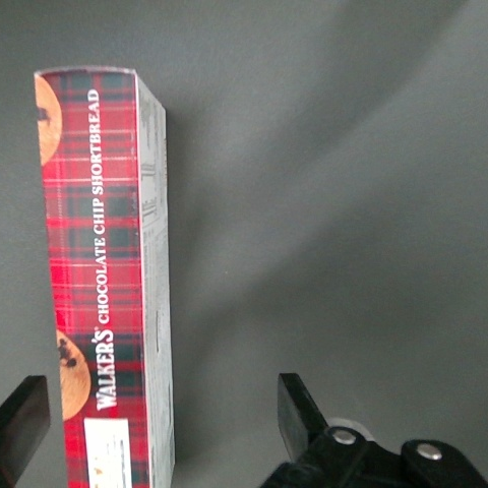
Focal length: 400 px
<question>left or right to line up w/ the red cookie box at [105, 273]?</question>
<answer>left</answer>
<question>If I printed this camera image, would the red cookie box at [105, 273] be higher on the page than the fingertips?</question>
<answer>yes</answer>
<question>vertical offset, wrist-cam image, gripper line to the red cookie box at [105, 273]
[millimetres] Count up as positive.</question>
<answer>42</answer>
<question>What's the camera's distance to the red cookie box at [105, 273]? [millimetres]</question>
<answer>161</answer>
